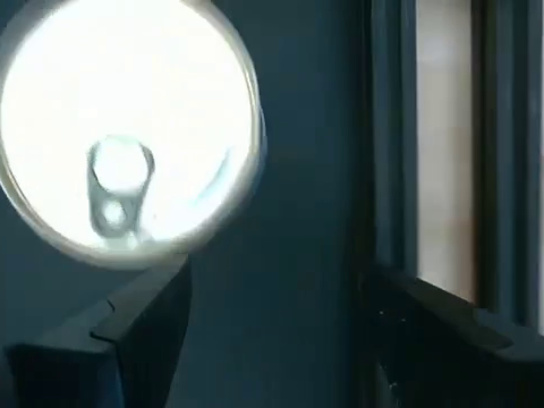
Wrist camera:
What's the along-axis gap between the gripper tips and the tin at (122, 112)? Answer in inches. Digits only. 0.8
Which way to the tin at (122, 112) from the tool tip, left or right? left
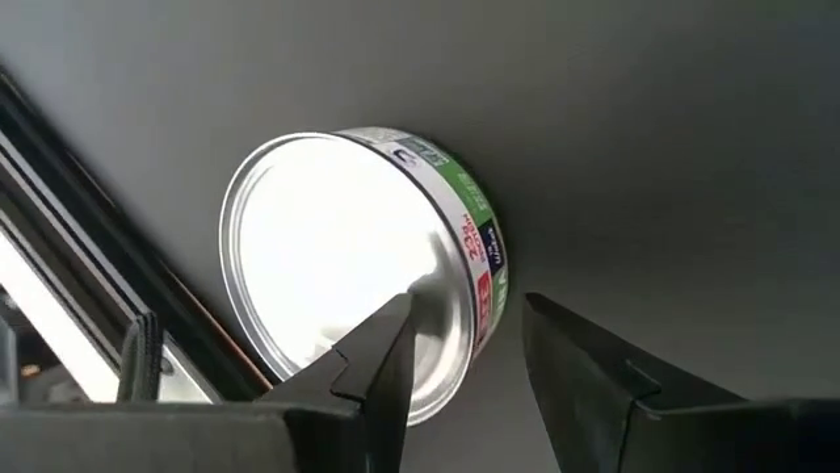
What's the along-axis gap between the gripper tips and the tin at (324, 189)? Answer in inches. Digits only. 0.5
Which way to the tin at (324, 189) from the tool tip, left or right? left
